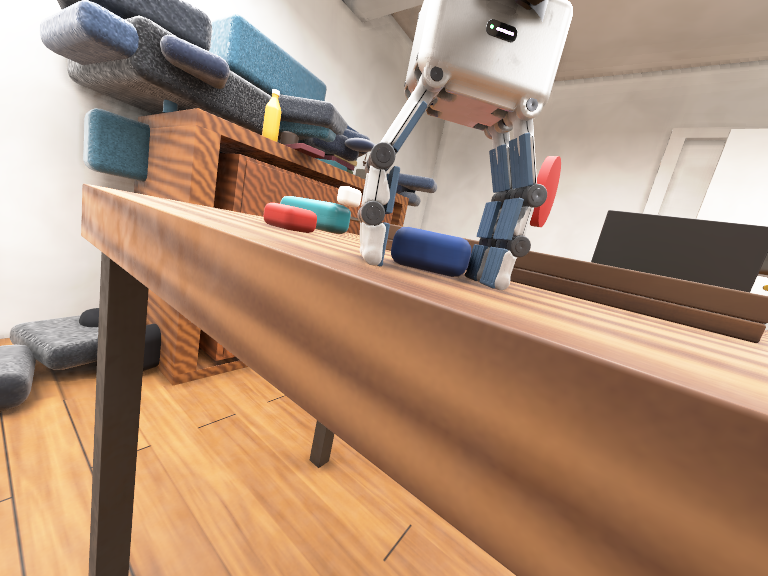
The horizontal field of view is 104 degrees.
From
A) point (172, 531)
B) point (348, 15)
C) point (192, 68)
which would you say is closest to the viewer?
point (172, 531)

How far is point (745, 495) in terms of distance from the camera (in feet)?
0.226

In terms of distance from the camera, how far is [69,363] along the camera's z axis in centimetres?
113.8

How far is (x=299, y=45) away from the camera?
2058mm

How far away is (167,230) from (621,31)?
11.236 ft

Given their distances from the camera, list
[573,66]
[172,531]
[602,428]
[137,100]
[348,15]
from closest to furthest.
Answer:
[602,428] → [172,531] → [137,100] → [348,15] → [573,66]

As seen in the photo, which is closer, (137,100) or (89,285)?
(137,100)

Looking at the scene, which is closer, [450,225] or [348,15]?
[348,15]

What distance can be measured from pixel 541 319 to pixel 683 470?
61mm

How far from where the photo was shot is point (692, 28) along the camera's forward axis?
2125mm

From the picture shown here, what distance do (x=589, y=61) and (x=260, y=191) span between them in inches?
124.57

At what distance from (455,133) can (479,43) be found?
4.022 metres

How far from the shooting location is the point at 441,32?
165 millimetres

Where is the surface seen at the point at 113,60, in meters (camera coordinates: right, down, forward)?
(-0.978, -0.823, 1.079)

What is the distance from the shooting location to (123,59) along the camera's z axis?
104.8cm

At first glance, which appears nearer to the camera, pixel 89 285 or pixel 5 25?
pixel 5 25

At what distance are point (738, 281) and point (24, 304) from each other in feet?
7.632

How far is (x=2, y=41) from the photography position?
1151mm

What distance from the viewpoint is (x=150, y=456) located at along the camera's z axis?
0.931m

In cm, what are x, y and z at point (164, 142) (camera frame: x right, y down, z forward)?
(-93.6, -62.0, 127.2)

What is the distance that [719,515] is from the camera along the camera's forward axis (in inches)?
2.81

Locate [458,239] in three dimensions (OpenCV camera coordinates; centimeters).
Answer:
(5.4, -3.5, 21.6)

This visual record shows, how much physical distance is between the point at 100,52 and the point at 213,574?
1.619 metres
